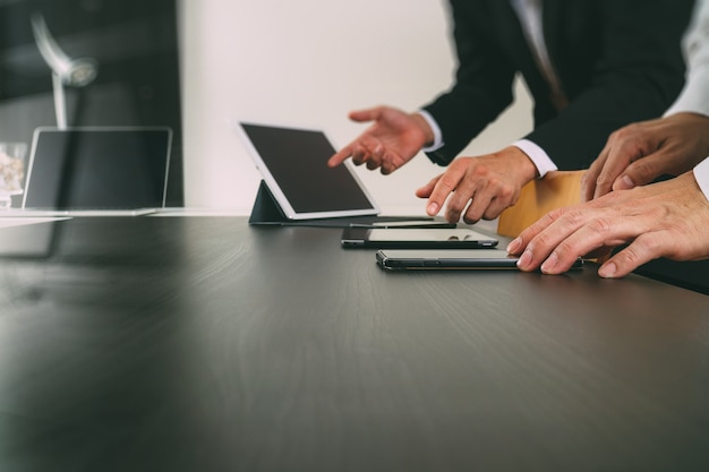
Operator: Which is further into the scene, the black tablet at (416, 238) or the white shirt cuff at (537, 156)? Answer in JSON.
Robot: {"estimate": "white shirt cuff"}
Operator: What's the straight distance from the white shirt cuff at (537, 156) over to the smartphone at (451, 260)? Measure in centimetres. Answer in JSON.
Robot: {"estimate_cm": 48.4}
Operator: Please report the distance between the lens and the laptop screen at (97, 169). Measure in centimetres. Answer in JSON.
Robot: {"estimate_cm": 181.2}
